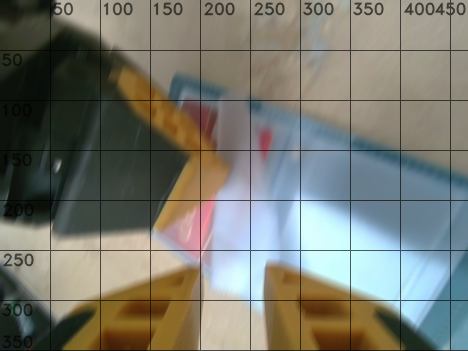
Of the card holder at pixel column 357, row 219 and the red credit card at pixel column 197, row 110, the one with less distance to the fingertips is the card holder.
